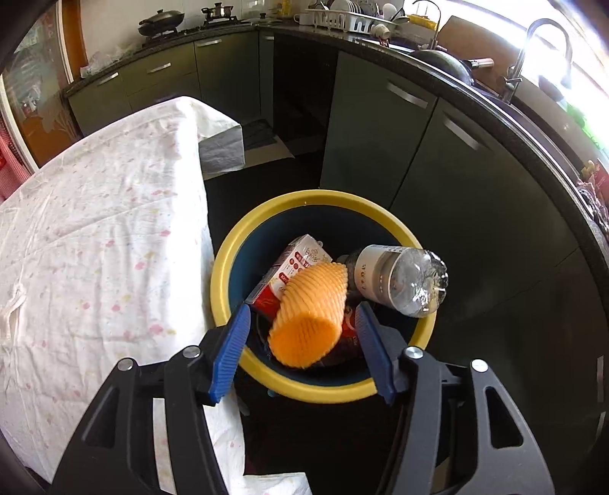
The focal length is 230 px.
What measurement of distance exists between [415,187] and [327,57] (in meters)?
0.547

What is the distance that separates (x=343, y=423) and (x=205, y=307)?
2.516 feet

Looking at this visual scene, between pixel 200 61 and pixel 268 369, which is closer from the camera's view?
pixel 268 369

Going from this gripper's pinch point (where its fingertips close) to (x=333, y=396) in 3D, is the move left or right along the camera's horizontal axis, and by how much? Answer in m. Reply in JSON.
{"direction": "right", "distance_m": 0.026}

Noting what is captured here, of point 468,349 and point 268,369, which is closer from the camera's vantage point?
point 268,369

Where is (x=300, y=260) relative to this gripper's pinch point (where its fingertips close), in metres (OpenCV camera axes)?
(-0.003, -0.023, 0.158)

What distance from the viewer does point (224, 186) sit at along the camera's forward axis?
118.7cm

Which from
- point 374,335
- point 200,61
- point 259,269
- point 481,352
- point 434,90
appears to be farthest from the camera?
point 200,61

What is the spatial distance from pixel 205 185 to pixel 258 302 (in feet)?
3.709

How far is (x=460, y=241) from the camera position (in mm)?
460

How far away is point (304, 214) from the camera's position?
29.1 cm

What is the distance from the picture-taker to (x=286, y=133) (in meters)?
1.209

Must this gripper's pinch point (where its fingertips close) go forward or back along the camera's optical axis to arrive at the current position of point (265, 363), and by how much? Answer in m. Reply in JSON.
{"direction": "forward", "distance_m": 0.062}

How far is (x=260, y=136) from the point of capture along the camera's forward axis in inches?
56.60

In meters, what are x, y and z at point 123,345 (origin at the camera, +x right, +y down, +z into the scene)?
(-0.138, 0.074, 0.130)

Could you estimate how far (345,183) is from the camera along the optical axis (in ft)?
2.851

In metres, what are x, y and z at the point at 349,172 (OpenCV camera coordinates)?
(0.175, -0.280, 0.811)

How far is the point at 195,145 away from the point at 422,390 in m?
0.366

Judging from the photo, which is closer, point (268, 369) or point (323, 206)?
point (268, 369)

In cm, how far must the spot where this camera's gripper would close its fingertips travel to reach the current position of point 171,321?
10.0

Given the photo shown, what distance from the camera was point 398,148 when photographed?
542 millimetres

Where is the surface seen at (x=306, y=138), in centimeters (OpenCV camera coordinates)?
(2.0, -52.9, 102.3)

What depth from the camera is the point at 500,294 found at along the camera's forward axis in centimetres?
37.5

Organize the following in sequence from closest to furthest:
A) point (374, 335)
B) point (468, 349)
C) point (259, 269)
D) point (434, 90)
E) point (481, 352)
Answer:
point (374, 335) → point (259, 269) → point (434, 90) → point (481, 352) → point (468, 349)

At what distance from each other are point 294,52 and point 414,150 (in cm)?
73.9

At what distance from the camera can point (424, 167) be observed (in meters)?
0.486

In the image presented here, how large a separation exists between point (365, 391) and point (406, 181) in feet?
1.804
